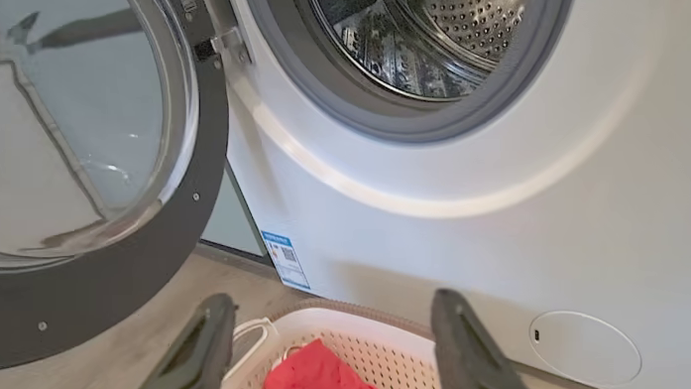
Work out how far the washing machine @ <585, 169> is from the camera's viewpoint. Approximately 40 centimeters.
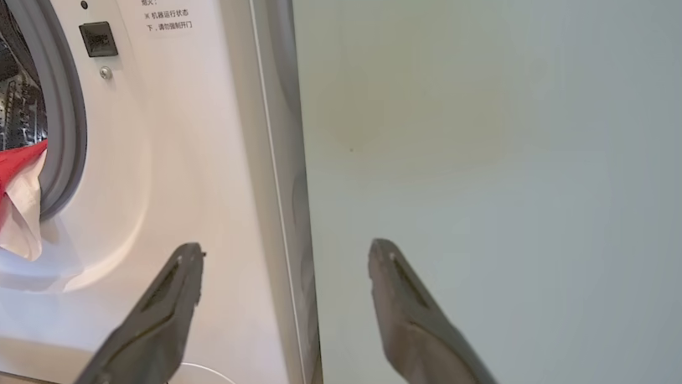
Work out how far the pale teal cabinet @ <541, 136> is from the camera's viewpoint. Approximately 26 centimeters.
